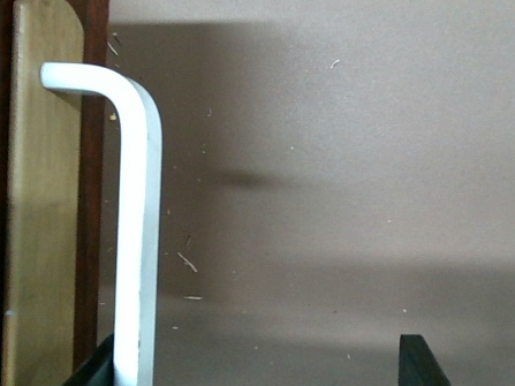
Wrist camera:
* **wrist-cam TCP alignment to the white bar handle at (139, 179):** Left by 3 cm, up by 7 cm.
